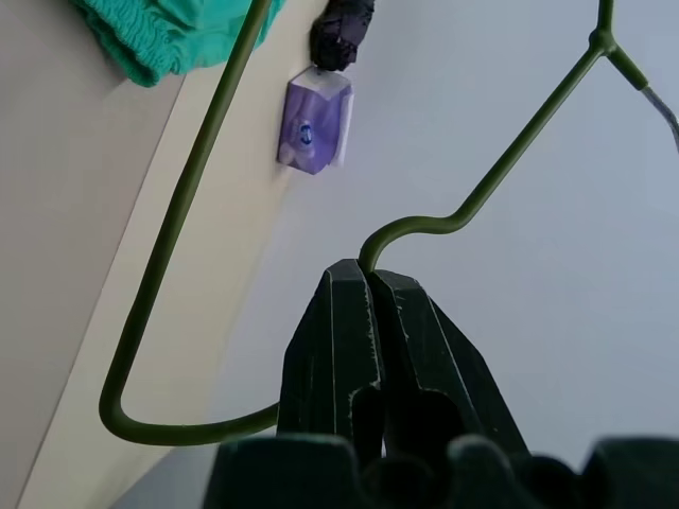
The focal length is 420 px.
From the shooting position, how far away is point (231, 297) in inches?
26.80

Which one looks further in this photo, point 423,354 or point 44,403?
point 44,403

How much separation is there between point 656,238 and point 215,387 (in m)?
0.732

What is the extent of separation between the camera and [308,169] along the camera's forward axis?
1.761 feet

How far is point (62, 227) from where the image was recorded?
0.833ft

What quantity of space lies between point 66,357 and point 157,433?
0.899ft

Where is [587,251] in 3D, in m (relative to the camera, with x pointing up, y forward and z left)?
(0.004, 0.641, -0.385)

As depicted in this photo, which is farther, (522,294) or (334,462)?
(522,294)

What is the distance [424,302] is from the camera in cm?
7.4

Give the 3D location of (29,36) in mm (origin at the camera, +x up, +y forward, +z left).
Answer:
(100, 190, 142)

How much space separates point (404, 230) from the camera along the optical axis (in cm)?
10.6

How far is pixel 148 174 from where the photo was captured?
0.318 m

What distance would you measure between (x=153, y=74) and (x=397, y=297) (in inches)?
8.54

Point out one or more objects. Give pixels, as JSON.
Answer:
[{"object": "wire", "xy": [181, 203]}]

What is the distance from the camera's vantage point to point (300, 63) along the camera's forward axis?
1.688 ft

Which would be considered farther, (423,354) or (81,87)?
(81,87)

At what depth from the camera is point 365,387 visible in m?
0.059

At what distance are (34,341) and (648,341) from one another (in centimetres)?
77.6
